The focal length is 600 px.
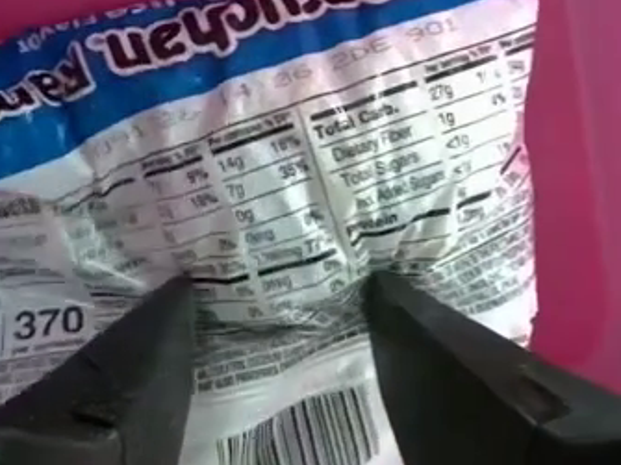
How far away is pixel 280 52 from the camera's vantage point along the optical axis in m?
0.091

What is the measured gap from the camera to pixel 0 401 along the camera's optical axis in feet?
0.316

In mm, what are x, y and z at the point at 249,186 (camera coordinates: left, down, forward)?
(9, -7, 91)

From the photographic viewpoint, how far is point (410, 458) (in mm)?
94

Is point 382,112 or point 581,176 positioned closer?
point 382,112

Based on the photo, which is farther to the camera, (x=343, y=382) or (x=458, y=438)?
(x=343, y=382)

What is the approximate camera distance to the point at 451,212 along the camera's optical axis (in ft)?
0.340

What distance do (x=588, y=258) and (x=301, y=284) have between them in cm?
8.6

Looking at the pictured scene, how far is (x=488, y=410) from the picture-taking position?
71 mm

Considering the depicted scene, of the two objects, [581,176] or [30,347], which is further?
[581,176]

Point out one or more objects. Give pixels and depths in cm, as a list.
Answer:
- blue packet (204, 193): 9.0 cm

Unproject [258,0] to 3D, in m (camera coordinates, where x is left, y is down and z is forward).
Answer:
(0.008, -0.035, 0.091)

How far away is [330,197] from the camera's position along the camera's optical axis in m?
0.096

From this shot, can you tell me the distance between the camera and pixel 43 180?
0.086 meters

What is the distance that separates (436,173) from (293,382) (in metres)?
0.043

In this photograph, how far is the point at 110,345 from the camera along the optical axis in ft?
0.248

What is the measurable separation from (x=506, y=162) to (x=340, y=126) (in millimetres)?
32

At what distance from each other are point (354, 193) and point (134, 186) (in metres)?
0.034
